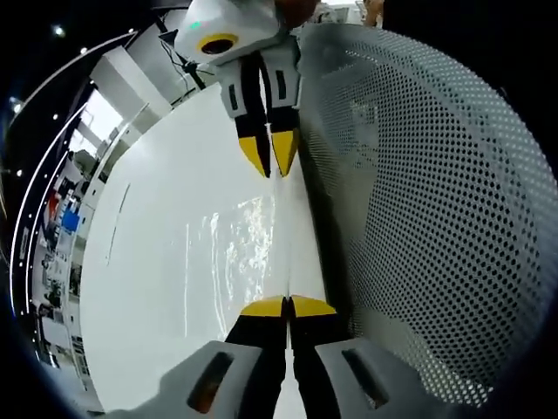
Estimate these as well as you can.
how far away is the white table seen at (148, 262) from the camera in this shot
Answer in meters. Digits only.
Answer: 0.258
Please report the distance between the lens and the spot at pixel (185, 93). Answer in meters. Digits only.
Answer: 3.623
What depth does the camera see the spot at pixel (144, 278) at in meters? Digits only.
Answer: 0.246
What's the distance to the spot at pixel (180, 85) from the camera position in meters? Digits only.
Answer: 3.369
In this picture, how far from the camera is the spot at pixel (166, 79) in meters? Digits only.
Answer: 3.085
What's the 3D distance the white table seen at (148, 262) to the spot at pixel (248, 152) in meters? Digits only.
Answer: 0.272
